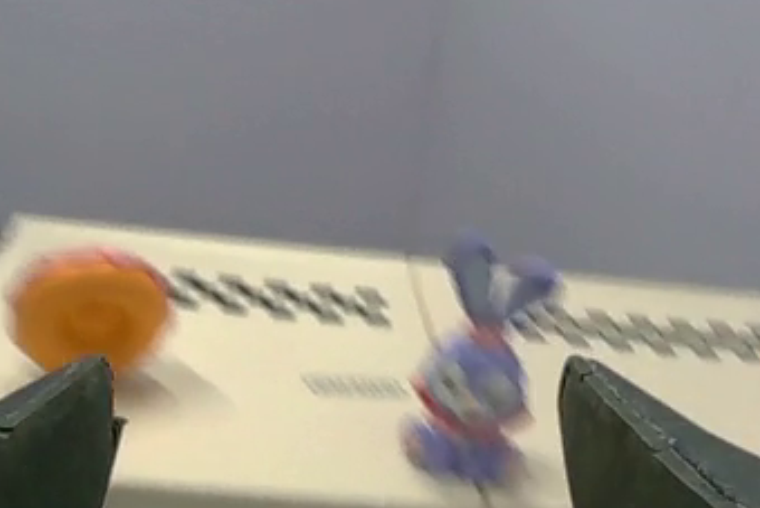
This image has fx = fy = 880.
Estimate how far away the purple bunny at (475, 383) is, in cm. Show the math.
True size: about 7.2 cm
Edge pixels: (455, 477), (497, 285)
Size in the image = sqrt((497 - 455)^2 + (477 - 285)^2) = 197 px
Distance from the camera = focal length * true size / size in the image = 880 * 7.2 / 197 = 32.2 cm
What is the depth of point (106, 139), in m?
0.651
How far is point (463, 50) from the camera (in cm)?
84.7
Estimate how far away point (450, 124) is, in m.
0.864
